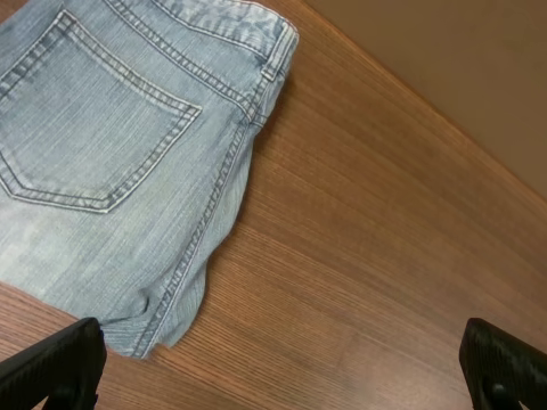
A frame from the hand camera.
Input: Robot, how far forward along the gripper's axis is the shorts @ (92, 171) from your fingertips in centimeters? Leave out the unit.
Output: 18.5
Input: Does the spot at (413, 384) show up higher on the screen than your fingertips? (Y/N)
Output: N
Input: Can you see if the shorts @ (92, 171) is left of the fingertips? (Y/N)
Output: Y
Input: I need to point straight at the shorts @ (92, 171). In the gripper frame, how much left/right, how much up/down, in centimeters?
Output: left by 14.3 and down by 2.5
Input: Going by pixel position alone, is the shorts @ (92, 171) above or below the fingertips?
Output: above
